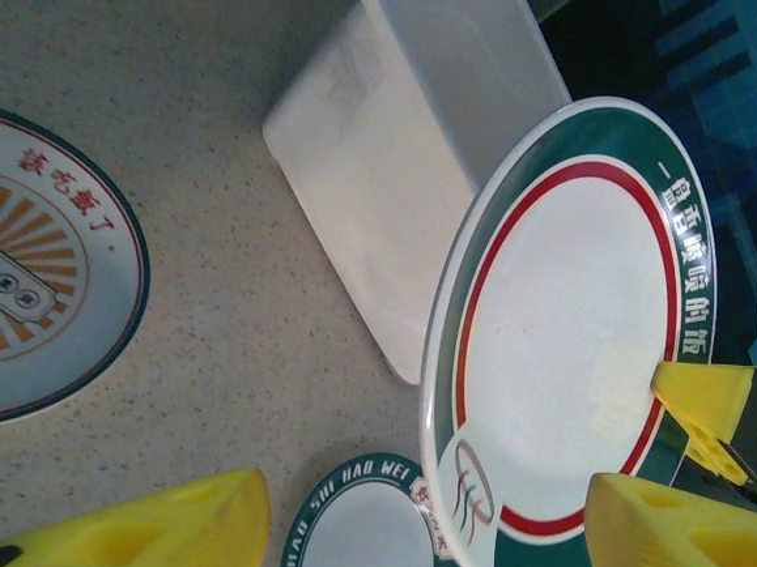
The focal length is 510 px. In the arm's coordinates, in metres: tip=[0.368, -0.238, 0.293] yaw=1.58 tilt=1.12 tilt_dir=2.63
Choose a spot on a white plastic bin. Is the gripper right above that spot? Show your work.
White plastic bin: pixel (396, 123)
Going straight down, the gripper lands at: (62, 519)
Gap right in the image ≈ 0.096 m
Gap up in the image ≈ 0.242 m
Image right, in the arm's axes = (cos(yaw), sin(yaw)) = (cos(1.58), sin(1.58)) = (-0.009, 1.000)
Image up, in the arm's axes = (-sin(yaw), cos(yaw)) = (-1.000, -0.009)
Move = gap right × image right + gap up × image up = 0.096 × (-0.009, 1.000) + 0.242 × (-1.000, -0.009) = (-0.243, 0.094) m
New position = tip + move = (0.368, -0.238) + (-0.243, 0.094) = (0.125, -0.144) m
Length of the move = √((-0.243)² + 0.094²) = 0.261 m
Lined up (within 0.02 m)? 0.261 ≥ 0.02, so no
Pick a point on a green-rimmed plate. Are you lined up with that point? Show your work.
Green-rimmed plate: pixel (577, 284)
Going straight down, the gripper lands at: (62, 519)
Gap right in the image ≈ 0.095 m
Gap up in the image ≈ 0.083 m
Image right, in the arm's axes = (cos(yaw), sin(yaw)) = (cos(1.58), sin(1.58)) = (-0.009, 1.000)
Image up, in the arm's axes = (-sin(yaw), cos(yaw)) = (-1.000, -0.009)
Move = gap right × image right + gap up × image up = 0.095 × (-0.009, 1.000) + 0.083 × (-1.000, -0.009) = (-0.084, 0.094) m
New position = tip + move = (0.368, -0.238) + (-0.084, 0.094) = (0.284, -0.144) m
Length of the move = √((-0.084)² + 0.094²) = 0.126 m
Lined up (within 0.02 m)? 0.126 ≥ 0.02, so no
